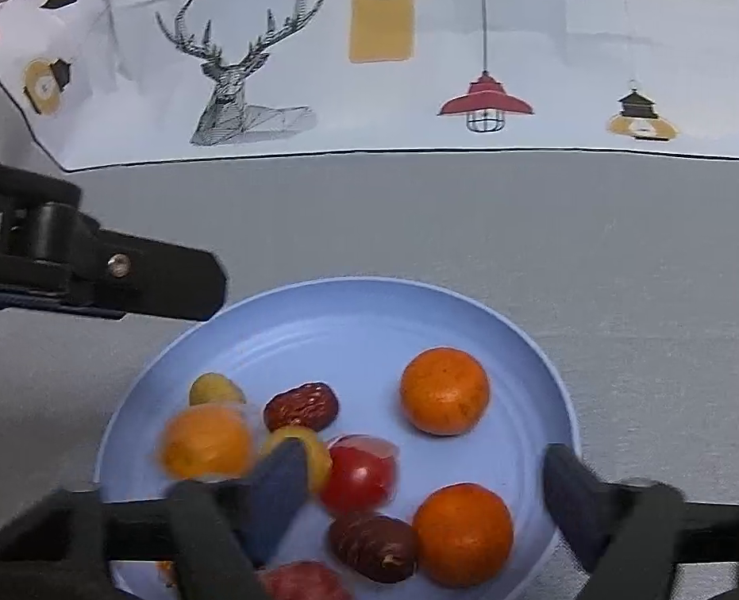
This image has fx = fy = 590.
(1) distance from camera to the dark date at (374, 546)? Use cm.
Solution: About 19.1 centimetres
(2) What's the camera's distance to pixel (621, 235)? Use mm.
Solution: About 355 millimetres
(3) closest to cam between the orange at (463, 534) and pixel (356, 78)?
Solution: The orange at (463, 534)
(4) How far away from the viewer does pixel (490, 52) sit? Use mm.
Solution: About 513 millimetres
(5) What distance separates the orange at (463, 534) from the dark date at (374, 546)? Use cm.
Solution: About 3.1 centimetres
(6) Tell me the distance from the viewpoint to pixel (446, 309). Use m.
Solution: About 0.289 metres
